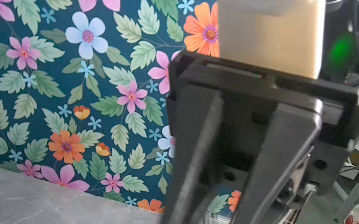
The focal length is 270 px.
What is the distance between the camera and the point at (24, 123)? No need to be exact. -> 73 centimetres
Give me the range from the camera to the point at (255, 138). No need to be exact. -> 14 centimetres
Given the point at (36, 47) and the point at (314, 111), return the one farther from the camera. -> The point at (36, 47)
